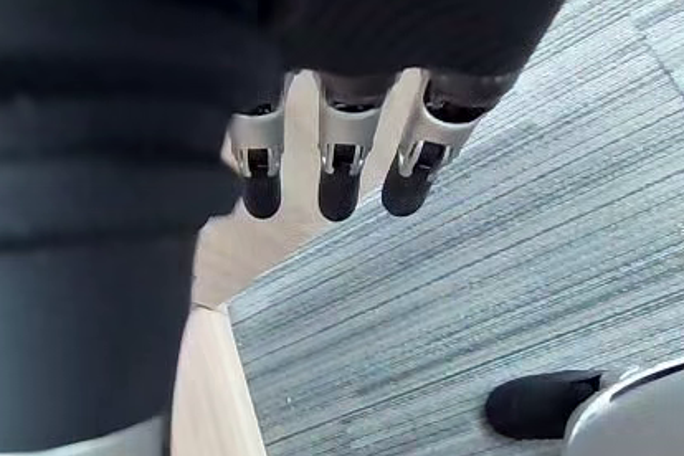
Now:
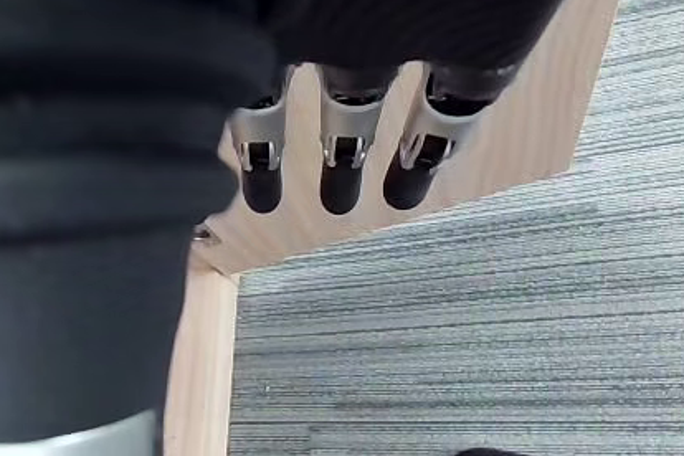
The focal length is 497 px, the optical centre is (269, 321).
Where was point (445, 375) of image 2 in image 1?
[450, 327]
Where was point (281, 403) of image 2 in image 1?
[307, 409]
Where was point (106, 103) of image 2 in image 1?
on the gripper
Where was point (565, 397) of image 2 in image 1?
[571, 305]
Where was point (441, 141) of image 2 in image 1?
on the gripper
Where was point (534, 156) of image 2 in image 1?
hidden
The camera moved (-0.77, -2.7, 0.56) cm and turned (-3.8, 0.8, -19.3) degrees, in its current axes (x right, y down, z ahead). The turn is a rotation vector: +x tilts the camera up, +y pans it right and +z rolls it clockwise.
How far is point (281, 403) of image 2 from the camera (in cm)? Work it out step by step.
Same point in image 1: (307, 409)
Lens distortion: small
Without the rotation = (307, 409) rotated by (3.8, -0.8, 19.3) degrees = (274, 382)
Shift in y = 382 - 403 = -21 px
Pixels from centre = 382 - 321 = 61 px
Depth = (focal length * move down - pixels from centre * move ahead) / shift = (497 * (-2.7) - 61 * 0.56) / (-21) = (-1341.9 - 34.16) / (-21) = -1376.06 / (-21) = 65.5 cm
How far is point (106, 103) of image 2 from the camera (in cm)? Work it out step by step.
Same point in image 1: it moves with the camera, so can't triangulate
Estimated depth: about 6.3 cm
